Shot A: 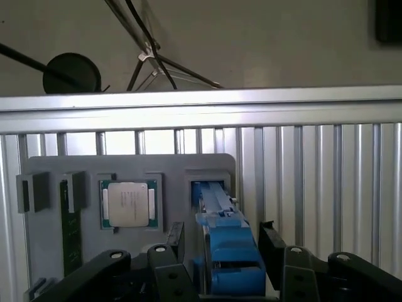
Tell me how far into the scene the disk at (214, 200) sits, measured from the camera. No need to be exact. Roughly 0.18 m.
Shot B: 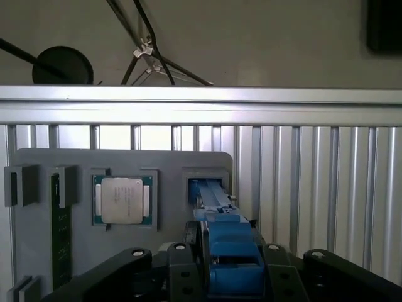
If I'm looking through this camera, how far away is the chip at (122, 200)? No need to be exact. It's about 0.23 m away.
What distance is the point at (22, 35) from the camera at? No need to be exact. Its depth is about 1.01 m.
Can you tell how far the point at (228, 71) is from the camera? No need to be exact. Its depth is about 1.06 m.
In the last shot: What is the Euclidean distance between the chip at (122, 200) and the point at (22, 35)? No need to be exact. Best guess: 1.15 m.
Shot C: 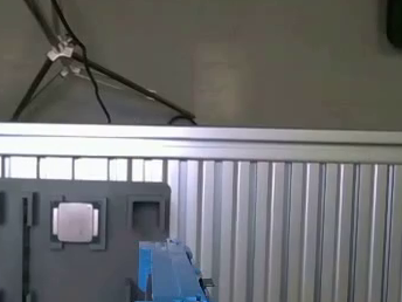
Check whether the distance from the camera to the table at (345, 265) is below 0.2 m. no
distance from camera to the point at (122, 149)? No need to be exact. Estimated at 0.52 m.
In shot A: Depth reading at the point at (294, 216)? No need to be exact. It's roughly 0.26 m from the lens.
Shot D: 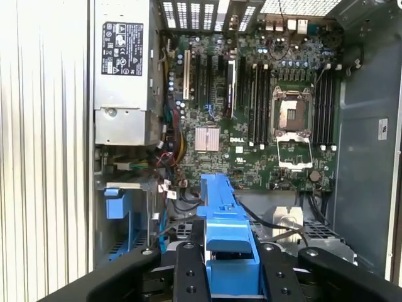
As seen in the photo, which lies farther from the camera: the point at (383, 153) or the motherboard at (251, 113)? I think the motherboard at (251, 113).
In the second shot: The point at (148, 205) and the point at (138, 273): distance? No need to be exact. Close to 0.13 m.
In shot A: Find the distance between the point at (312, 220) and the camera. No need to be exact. Maybe 0.26 m.
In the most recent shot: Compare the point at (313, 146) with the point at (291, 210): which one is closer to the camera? The point at (291, 210).
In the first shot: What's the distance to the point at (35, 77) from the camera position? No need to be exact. Roughly 1.04 m.
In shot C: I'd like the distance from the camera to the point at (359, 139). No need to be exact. 0.56 m, roughly.
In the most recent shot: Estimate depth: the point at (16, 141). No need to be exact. 0.50 m, roughly.
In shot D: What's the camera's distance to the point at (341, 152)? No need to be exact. About 0.47 m from the camera.
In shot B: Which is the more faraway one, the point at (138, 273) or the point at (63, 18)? The point at (63, 18) is deeper.
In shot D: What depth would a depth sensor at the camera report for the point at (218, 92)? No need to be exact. The camera is 0.47 m from the point at (218, 92).
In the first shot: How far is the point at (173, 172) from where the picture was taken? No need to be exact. Estimated at 0.25 m.
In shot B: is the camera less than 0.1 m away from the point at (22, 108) no
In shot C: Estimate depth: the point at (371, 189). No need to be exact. About 0.57 m.
